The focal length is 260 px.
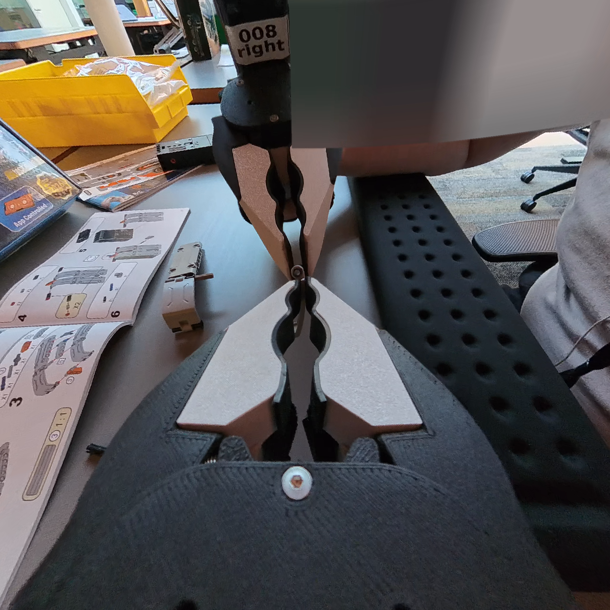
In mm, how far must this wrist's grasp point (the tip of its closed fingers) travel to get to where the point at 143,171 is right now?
413

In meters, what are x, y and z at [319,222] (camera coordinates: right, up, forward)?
(0.009, 0.053, 0.164)

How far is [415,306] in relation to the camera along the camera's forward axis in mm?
193

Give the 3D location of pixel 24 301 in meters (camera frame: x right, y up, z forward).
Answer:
(-0.248, 0.003, 0.226)

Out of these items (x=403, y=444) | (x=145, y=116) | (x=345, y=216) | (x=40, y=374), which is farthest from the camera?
(x=145, y=116)

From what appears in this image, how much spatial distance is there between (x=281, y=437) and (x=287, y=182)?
190mm

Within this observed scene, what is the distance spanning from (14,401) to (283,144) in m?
0.25

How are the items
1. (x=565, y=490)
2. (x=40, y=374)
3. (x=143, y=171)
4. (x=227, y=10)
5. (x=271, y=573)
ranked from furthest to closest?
(x=143, y=171) > (x=40, y=374) > (x=227, y=10) > (x=565, y=490) > (x=271, y=573)

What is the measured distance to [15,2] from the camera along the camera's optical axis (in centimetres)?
375.3

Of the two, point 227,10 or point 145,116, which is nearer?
point 227,10

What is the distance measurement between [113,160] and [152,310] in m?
0.39

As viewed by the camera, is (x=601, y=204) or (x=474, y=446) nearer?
(x=474, y=446)

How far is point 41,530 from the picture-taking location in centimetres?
13.4

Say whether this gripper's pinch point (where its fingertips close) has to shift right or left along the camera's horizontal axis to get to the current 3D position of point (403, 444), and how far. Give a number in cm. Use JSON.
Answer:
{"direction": "right", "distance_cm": 2.4}

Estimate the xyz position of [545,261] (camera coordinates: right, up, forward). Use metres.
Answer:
(0.378, 0.068, 0.403)

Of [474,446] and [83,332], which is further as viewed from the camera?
[83,332]

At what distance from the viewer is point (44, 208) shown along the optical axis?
28.0 cm

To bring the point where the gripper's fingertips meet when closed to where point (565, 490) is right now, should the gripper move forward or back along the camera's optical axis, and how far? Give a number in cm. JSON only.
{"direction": "back", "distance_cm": 3.2}

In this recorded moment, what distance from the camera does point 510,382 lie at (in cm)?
15.3

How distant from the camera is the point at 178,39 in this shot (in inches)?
46.83

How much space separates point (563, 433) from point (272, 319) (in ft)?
0.54

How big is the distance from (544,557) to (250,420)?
6.1cm

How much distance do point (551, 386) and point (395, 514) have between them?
167 mm

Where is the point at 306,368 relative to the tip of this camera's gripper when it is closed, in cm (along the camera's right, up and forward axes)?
(0.2, -6.1, 3.4)

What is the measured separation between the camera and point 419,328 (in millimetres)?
181

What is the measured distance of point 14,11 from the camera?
3746mm

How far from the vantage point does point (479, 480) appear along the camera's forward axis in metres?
0.05
